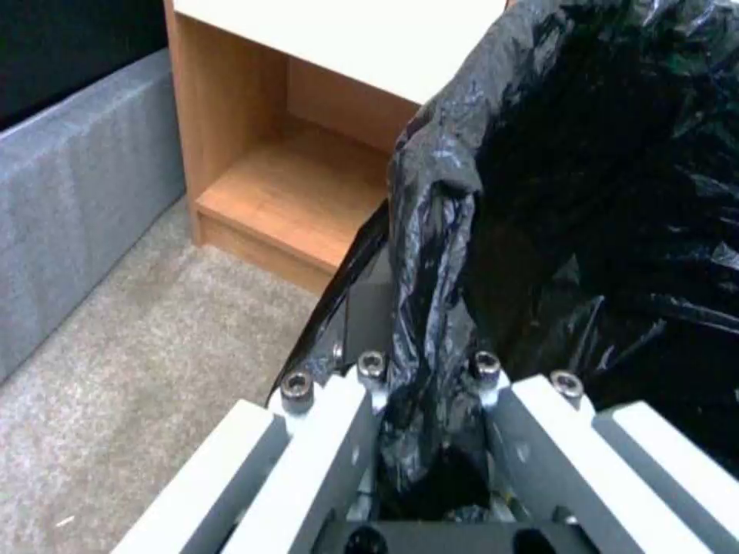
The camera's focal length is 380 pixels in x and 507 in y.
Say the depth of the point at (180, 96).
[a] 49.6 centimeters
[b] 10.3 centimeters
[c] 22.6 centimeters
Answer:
[a]
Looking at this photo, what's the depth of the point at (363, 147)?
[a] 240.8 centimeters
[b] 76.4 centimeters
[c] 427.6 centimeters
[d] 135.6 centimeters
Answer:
[b]
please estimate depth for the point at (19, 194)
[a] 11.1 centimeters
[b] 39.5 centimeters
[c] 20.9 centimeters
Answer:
[b]
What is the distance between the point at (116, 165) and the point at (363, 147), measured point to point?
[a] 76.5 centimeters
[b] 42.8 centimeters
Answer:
[b]
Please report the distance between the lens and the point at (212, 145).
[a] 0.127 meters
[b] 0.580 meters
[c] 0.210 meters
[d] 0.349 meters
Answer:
[b]
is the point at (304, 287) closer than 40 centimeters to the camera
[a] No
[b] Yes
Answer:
[a]
